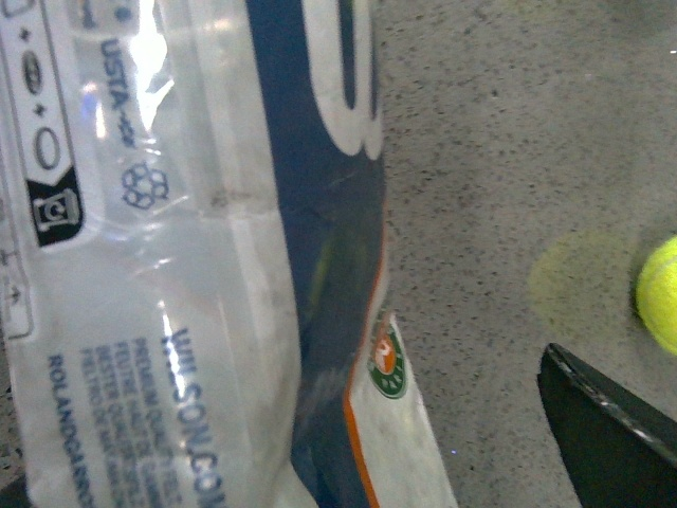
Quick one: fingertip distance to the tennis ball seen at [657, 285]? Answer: 17.1cm.
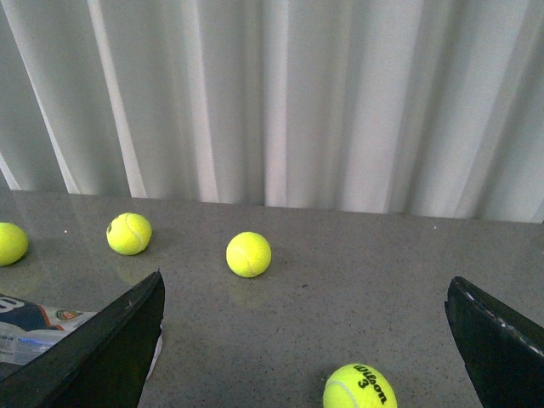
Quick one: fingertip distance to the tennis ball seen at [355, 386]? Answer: 26.3cm.
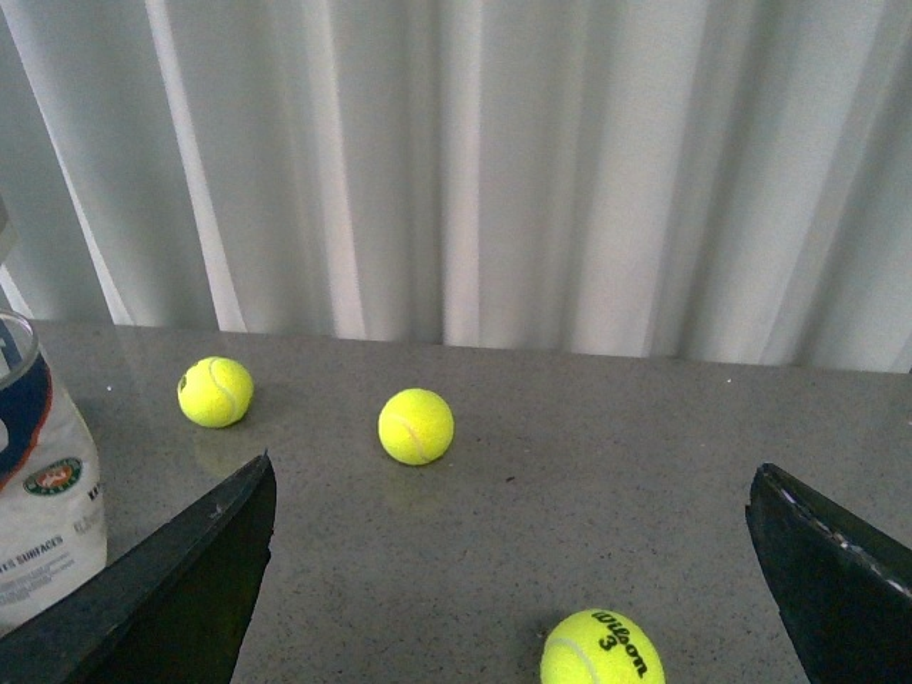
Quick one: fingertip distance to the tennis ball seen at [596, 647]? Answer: 26.3cm.
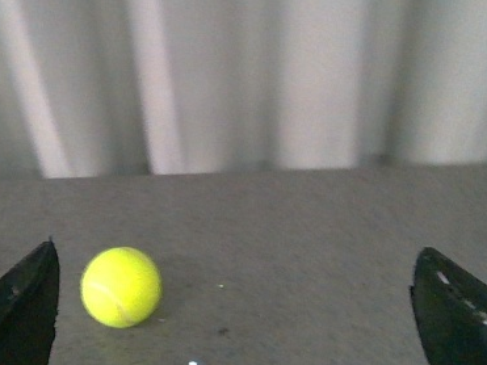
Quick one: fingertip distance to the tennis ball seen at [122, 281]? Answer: 36.4cm.
